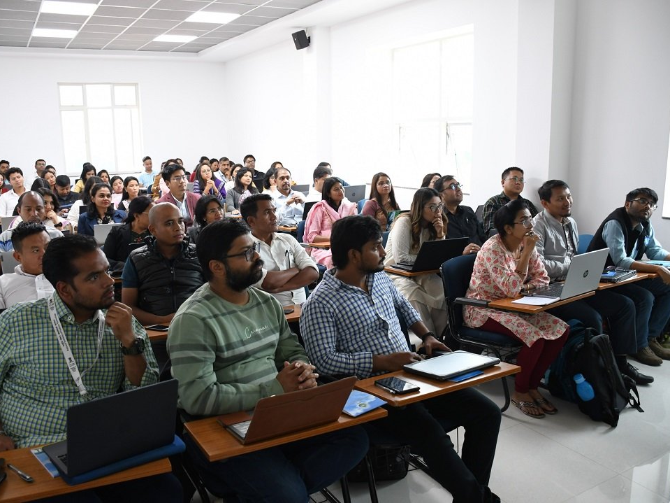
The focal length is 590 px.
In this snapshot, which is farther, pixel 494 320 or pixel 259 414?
pixel 494 320

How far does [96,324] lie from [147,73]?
12.2 metres

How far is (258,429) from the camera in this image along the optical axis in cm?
167

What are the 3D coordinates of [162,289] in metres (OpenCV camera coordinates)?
(-0.91, 0.20, 3.09)

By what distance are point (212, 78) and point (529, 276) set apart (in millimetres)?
11457

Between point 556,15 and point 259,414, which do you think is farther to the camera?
point 556,15

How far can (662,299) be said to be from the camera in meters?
4.37

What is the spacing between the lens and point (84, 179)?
9641 millimetres

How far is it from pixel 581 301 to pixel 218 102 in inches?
450

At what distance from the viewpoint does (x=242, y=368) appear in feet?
6.73

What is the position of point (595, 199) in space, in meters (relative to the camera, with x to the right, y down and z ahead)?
(2.40, -0.48, 5.46)

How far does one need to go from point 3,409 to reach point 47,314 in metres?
0.33

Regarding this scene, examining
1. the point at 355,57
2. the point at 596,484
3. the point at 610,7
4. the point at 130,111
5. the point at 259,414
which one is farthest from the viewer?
the point at 130,111

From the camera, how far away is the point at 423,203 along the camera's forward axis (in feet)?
13.5

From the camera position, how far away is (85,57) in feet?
40.1

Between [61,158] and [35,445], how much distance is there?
11.9m

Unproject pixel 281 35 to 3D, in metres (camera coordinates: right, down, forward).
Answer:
(-0.92, -3.74, 10.19)

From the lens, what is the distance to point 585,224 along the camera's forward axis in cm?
558

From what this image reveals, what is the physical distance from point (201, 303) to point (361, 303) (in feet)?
2.37

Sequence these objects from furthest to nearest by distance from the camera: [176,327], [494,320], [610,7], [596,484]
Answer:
[610,7], [494,320], [596,484], [176,327]

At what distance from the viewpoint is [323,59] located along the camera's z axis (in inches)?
363

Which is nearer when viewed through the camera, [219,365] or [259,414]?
[259,414]

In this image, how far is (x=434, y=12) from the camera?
714cm
